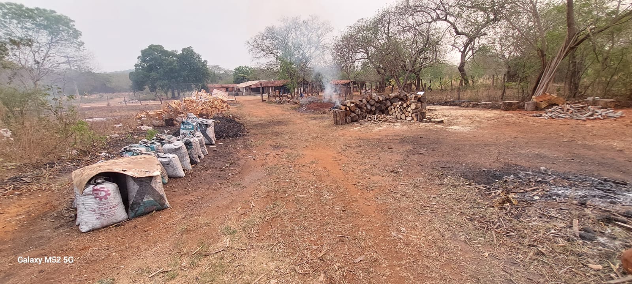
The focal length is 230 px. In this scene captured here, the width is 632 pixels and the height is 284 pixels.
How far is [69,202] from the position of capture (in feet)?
10.8

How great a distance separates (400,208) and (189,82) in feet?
137

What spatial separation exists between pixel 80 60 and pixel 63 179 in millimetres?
26511

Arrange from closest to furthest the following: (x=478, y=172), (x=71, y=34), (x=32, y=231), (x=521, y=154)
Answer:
(x=32, y=231), (x=478, y=172), (x=521, y=154), (x=71, y=34)

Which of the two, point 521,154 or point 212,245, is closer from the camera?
point 212,245

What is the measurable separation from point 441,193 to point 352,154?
2356 mm

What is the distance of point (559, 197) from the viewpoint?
9.48 feet

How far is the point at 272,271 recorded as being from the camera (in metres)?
1.97

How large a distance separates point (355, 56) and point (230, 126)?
1287 centimetres

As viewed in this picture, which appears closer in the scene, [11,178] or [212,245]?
[212,245]

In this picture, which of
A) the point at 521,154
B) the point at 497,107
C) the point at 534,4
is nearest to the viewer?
the point at 521,154

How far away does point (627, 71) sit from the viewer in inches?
352

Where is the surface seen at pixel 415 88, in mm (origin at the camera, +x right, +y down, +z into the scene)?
(8886, -4752, 20531)

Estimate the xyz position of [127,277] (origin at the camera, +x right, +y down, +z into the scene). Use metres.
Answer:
(-1.58, 1.14, 1.92)

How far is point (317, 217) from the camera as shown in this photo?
2797 mm

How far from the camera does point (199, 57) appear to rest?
3762 centimetres

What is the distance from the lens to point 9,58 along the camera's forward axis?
27.6ft

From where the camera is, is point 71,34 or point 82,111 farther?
point 71,34

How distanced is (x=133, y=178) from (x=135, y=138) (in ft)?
19.8

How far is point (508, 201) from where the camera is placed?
113 inches

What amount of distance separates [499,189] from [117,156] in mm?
7517

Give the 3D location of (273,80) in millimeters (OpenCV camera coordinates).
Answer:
(-6430, -9274, 34438)

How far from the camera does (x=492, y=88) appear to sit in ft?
50.8
